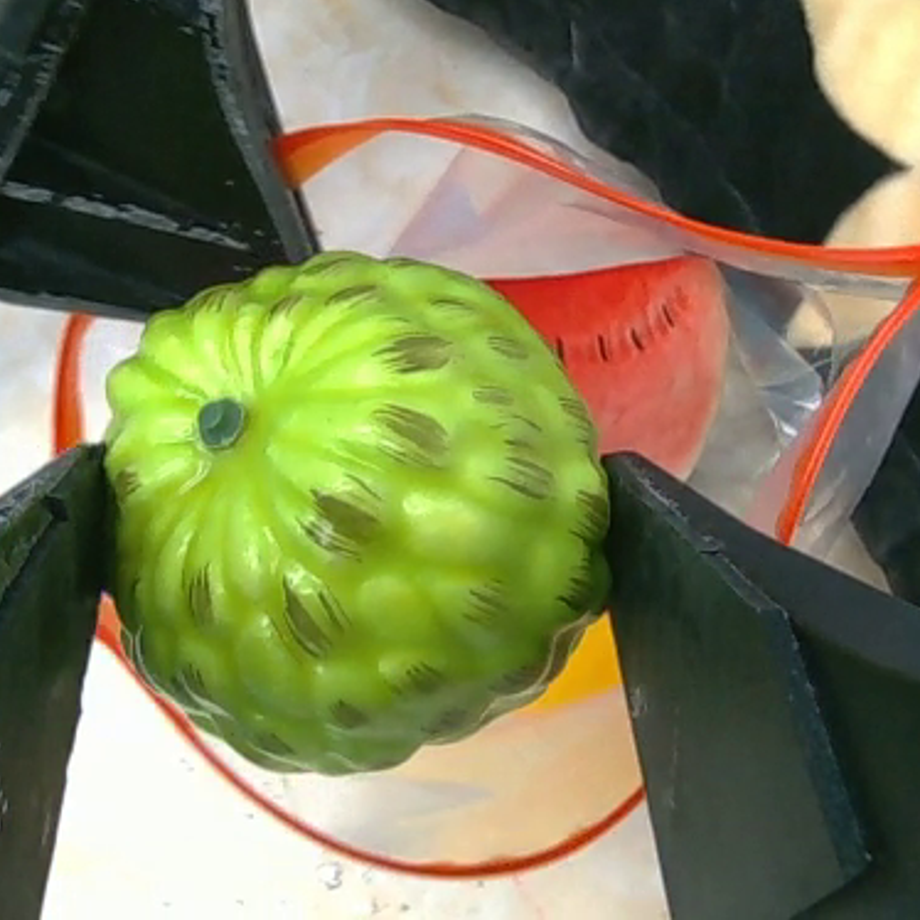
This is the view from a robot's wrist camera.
Query: Measure the width of the bumpy green fruit from the image. [centimetres] Answer in JSON.
Result: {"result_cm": 6.4}
Query: What depth would a depth sensor at the camera report for the bumpy green fruit (centimetres)? Answer in JSON.
Result: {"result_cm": 11.5}
